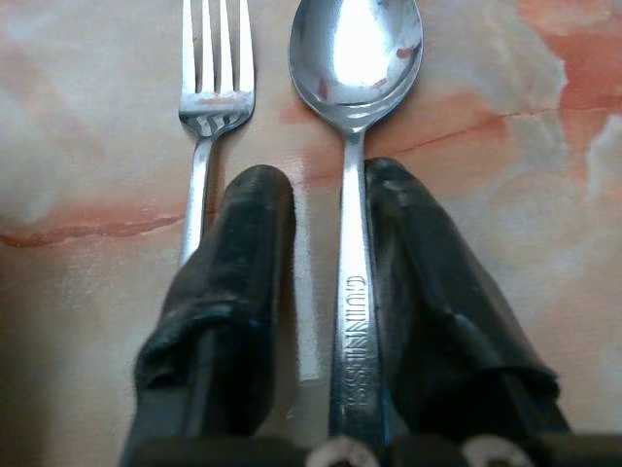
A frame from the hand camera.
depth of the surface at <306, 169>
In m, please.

around 0.108 m

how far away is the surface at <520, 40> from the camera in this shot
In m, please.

around 0.117 m

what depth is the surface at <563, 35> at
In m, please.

around 0.116 m

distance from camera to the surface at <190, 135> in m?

around 0.112 m

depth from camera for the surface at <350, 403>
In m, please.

around 0.073 m

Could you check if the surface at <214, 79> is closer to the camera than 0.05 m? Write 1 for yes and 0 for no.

0

